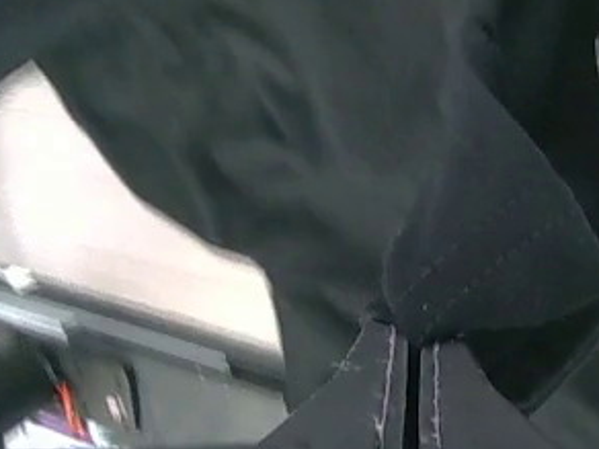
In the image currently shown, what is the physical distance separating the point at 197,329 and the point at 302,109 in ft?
0.693

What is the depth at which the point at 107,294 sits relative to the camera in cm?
61.2

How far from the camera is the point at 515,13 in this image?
0.277 m

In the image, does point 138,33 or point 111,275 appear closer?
point 138,33

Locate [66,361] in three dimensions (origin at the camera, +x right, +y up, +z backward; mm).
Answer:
(-178, -107, -661)

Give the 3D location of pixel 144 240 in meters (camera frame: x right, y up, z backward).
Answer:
(-0.102, -0.011, -0.568)

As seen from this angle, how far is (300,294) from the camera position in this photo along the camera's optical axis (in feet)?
1.583

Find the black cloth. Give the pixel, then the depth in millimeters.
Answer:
(493,240), 136 millimeters

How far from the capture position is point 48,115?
0.572 meters

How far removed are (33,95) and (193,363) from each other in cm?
21.3

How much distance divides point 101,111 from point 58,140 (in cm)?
6.7

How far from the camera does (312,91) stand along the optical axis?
1.358 ft

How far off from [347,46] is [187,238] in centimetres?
20.0

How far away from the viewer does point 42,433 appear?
2.373 ft

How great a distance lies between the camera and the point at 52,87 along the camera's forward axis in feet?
1.777

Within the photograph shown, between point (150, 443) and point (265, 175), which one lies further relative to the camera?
point (150, 443)

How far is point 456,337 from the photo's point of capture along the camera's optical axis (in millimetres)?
119

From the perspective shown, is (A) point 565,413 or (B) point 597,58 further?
(A) point 565,413
